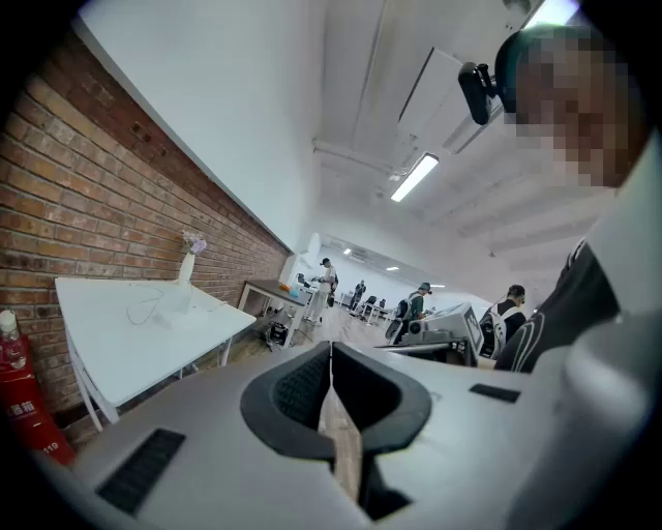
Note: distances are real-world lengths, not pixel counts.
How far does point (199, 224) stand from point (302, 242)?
2691 mm

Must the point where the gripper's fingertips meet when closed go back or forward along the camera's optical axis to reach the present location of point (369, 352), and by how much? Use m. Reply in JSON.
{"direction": "back", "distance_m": 0.022}

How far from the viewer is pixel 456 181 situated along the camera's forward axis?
6.893ft

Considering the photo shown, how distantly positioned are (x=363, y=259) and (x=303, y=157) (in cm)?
399.4

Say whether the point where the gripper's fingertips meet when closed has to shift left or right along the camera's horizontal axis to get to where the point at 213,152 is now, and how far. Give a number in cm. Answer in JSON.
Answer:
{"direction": "left", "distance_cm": 63.1}

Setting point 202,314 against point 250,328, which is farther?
point 250,328

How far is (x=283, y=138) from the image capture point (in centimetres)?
117.5

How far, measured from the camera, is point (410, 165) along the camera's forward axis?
1.802 metres

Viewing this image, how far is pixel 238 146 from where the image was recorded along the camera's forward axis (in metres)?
0.746

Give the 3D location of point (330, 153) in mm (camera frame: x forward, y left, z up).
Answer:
(2014, 18, 1626)

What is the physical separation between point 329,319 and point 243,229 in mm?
3774

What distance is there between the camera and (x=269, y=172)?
1233mm

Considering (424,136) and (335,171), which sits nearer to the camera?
(424,136)

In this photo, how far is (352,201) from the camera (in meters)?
3.594

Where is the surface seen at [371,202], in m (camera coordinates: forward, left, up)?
(3.491, -0.948, 1.468)

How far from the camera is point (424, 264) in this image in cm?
367.9

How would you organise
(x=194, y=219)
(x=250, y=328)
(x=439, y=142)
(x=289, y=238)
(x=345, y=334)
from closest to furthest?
(x=194, y=219), (x=439, y=142), (x=250, y=328), (x=289, y=238), (x=345, y=334)

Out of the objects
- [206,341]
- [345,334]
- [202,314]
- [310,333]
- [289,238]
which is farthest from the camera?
[345,334]

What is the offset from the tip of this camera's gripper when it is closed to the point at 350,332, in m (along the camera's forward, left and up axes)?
(3.850, -0.483, -1.780)

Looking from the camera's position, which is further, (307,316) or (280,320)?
(307,316)

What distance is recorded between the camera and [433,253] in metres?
3.686

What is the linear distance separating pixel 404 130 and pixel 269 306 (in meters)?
3.749

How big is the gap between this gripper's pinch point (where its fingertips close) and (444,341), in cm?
13.7

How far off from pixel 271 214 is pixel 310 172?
4.044ft

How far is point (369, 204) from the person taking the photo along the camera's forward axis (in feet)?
11.806

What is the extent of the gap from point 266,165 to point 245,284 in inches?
56.15

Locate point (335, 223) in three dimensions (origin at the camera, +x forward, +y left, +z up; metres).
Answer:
(3.590, -0.092, 0.969)
